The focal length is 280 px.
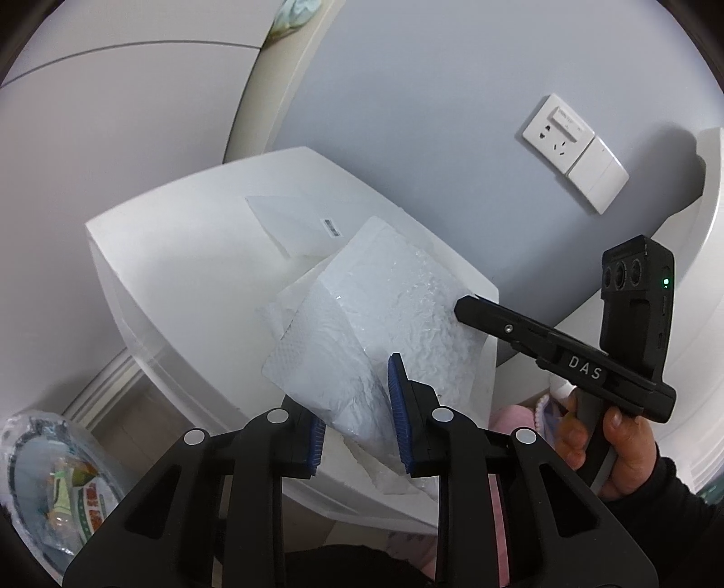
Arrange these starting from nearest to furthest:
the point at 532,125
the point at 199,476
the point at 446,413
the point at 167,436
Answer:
the point at 199,476 < the point at 446,413 < the point at 532,125 < the point at 167,436

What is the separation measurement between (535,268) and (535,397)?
0.629 ft

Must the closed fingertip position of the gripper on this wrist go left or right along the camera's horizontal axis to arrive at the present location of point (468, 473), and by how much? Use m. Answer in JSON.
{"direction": "right", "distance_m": 0.026}

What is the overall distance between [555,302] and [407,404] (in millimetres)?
412

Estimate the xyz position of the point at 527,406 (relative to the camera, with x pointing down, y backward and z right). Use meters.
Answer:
(0.156, -0.340, 0.247)

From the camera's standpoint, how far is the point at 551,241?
333 mm

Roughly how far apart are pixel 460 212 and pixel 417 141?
11.8 centimetres

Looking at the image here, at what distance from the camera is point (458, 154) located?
0.33 m

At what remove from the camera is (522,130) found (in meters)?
0.28

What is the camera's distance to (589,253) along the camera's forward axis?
1.032 feet

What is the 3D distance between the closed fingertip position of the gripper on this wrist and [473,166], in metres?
0.33

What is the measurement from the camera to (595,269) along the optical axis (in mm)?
320

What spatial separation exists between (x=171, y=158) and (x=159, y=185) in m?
0.04

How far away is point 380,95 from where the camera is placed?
1.032 ft

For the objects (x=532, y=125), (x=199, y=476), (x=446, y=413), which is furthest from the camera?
(x=532, y=125)

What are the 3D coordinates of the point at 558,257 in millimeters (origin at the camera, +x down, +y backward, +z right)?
(-66, -339, 295)

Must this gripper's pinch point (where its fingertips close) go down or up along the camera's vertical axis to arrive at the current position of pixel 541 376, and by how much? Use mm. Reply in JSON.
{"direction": "down", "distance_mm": 79}

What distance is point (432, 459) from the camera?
66mm

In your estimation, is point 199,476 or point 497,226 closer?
point 199,476

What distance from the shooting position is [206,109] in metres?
0.27

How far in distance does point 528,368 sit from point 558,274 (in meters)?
0.16

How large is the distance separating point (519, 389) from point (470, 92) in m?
0.45

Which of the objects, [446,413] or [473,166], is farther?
[473,166]

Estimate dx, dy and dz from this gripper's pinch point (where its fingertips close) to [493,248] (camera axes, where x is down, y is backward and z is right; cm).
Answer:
(-11.2, -24.1, 19.3)

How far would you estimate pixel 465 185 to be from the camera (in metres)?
0.34

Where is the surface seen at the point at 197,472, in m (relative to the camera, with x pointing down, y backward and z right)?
(0.043, -0.051, -0.041)

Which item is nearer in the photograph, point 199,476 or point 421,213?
point 199,476
